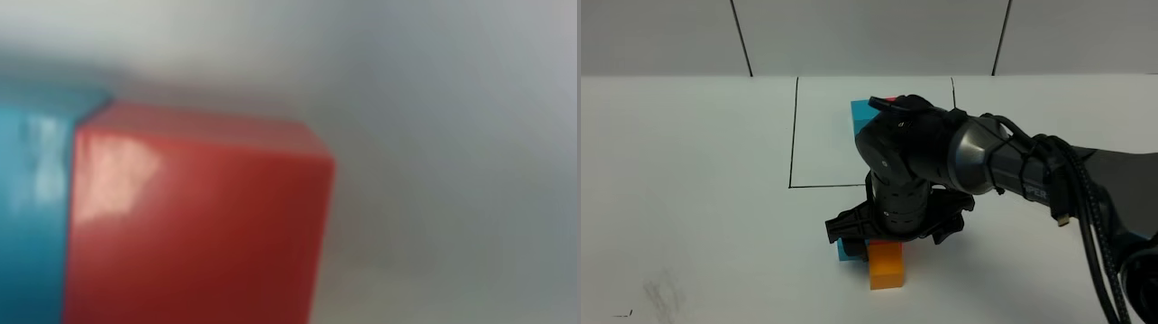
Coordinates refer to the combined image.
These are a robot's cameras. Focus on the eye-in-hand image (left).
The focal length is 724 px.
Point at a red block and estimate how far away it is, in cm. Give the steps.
Location: (193, 241)
Edge pixels: (69, 232), (319, 254)
Span in the image = sqrt((319 - 69)^2 + (254 - 232)^2) = 251 px
Real span: about 4.1 cm
Depth = focal length * real span / span in the image = 724 * 4.1 / 251 = 11.8 cm
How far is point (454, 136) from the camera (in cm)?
15.4
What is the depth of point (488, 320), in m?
0.166
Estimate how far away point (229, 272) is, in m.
0.120
